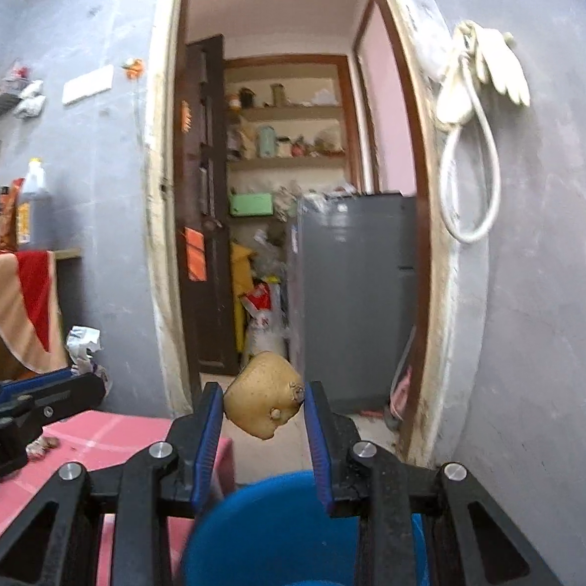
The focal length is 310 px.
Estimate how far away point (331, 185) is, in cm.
185.8
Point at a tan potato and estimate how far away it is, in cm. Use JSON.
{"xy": [264, 400], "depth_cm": 11.9}
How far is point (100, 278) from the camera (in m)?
0.719
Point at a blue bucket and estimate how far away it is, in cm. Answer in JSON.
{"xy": [266, 547], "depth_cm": 35.4}
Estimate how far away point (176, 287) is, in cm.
76.2
